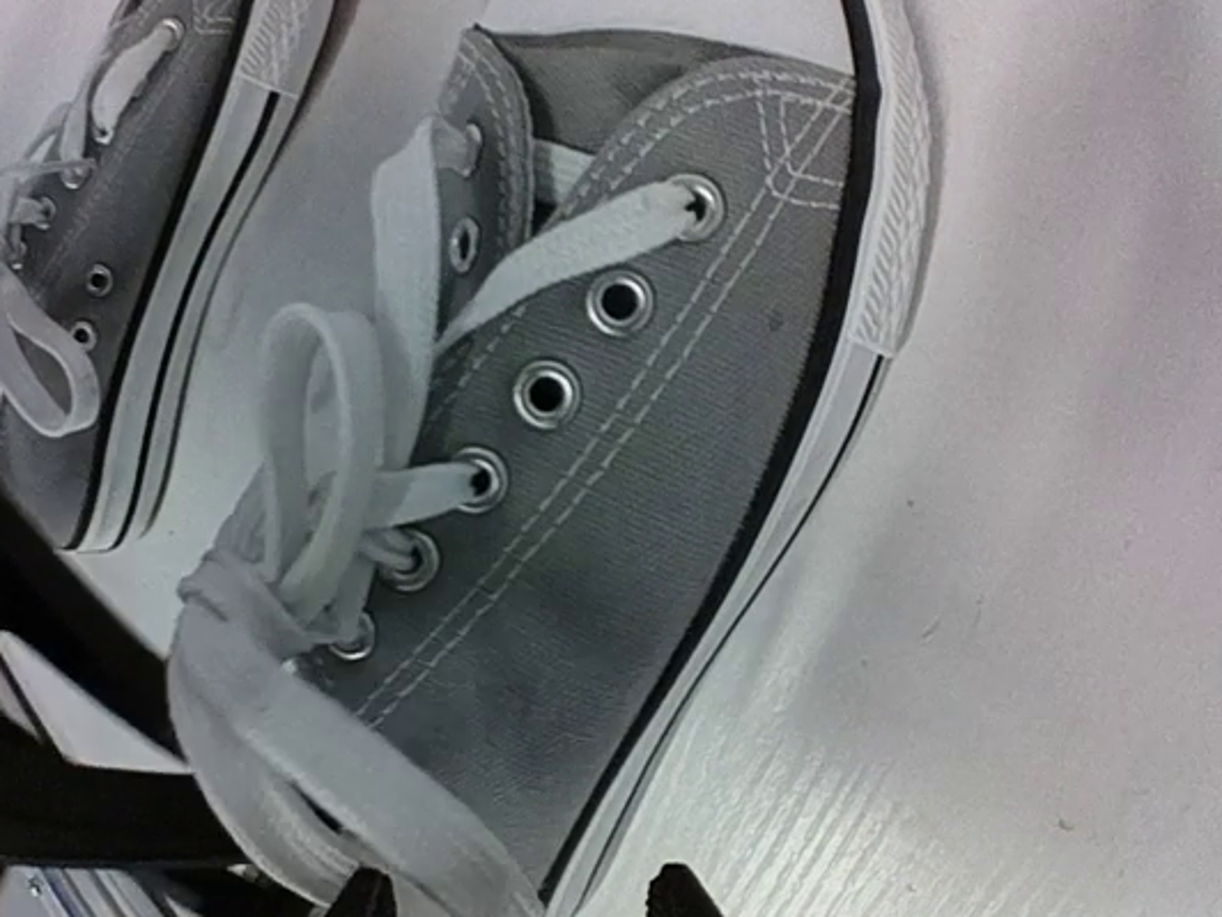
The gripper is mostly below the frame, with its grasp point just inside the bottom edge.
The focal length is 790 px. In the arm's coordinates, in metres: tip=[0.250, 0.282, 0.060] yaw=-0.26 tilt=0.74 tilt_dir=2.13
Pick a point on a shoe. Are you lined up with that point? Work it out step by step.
Shoe: pixel (543, 472)
Spot straight below the gripper: (714, 764)
Gap right in the image ≈ -0.009 m
Gap up in the image ≈ 0.056 m
Image right, in the arm's axes = (cos(yaw), sin(yaw)) = (cos(-0.26), sin(-0.26)) = (0.966, -0.257)
Image up, in the arm's axes = (-sin(yaw), cos(yaw)) = (0.257, 0.966)
Move = gap right × image right + gap up × image up = -0.009 × (0.966, -0.257) + 0.056 × (0.257, 0.966) = (0.006, 0.056) m
Goal = tip + move = (0.250, 0.282) + (0.006, 0.056) = (0.256, 0.338) m
Length of the move = √(0.006² + 0.056²) = 0.056 m
Lined up (within 0.02 m)? 0.056 ≥ 0.02, so no
